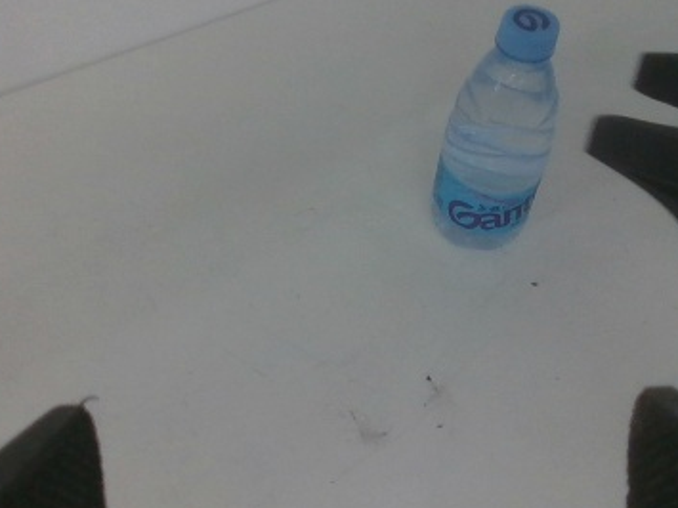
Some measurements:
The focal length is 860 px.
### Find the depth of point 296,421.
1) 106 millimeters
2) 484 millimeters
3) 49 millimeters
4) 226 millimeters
2)

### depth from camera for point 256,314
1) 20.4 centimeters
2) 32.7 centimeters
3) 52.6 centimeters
3)

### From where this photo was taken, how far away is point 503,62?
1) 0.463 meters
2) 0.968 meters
1)

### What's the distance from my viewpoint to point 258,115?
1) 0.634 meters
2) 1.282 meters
1)

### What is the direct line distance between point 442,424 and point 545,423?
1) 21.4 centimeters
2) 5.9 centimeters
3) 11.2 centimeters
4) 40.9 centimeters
2)

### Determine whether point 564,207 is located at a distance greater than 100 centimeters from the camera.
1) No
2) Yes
1)

